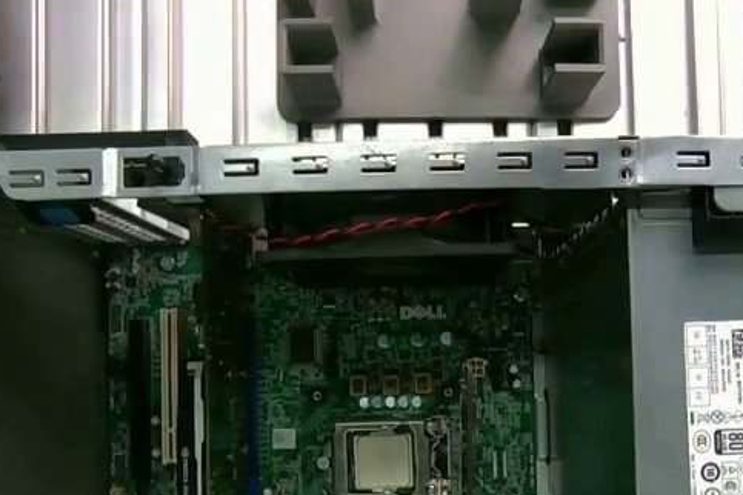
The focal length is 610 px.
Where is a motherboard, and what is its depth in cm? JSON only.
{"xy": [299, 428], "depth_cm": 35.1}
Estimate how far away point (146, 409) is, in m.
0.344
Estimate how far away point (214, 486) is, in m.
0.282
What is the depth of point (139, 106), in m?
0.365
